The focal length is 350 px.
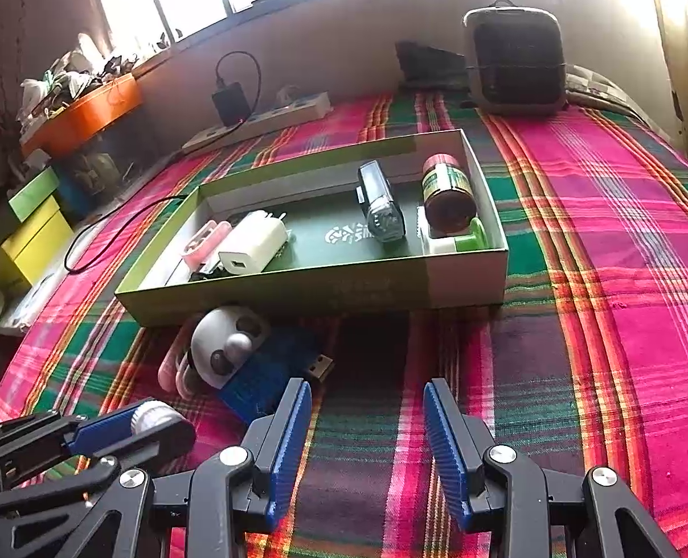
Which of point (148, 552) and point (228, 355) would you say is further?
point (228, 355)

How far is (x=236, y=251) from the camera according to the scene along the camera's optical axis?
0.218m

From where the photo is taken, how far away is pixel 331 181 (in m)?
0.283

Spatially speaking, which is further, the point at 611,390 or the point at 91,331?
the point at 91,331

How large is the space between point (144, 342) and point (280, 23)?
0.543 meters

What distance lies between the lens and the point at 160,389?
0.181 meters

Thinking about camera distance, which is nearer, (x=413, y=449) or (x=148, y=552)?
(x=148, y=552)

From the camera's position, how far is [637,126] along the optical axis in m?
0.281

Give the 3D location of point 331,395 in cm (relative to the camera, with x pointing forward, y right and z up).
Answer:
(15.2, -0.6, -5.3)

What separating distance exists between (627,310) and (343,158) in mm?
227

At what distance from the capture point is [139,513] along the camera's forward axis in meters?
0.052

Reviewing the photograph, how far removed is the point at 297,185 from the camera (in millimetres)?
290

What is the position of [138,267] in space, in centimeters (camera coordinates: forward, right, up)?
(22.8, -15.2, 1.0)

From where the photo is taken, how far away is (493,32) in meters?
0.283

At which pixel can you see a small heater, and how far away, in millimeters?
(517, 61), 294 millimeters

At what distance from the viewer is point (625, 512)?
4.4 centimetres

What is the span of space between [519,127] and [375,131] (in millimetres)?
159

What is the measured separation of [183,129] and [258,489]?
2.417 feet
